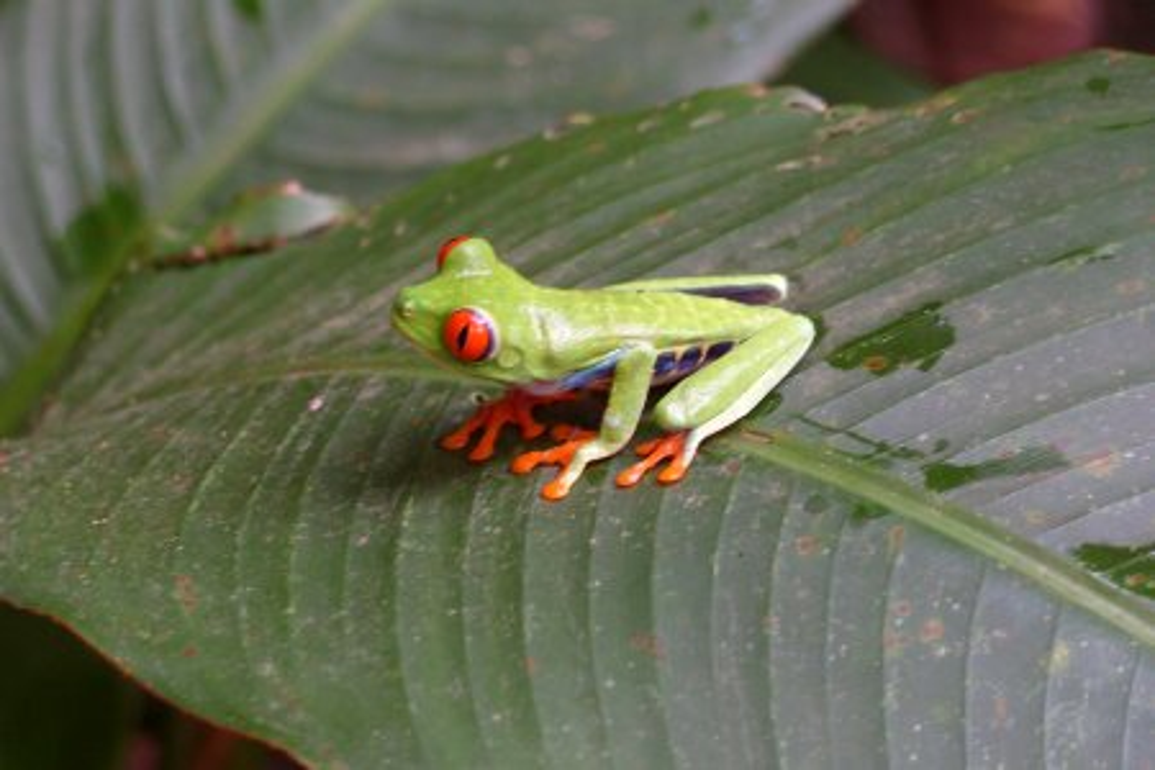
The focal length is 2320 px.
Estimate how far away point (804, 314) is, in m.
0.298
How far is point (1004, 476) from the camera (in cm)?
26.6
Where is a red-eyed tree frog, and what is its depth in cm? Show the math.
Location: (604, 355)
Edges: (393, 324), (794, 365)
Apparent span = √((794 - 393)² + (365 - 324)²) = 403 px
Actual span ≈ 5.1 cm
Distance = focal length × actual span / apparent span = 2320 × 5.1 / 403 = 29.4 cm
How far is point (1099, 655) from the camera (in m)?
0.249
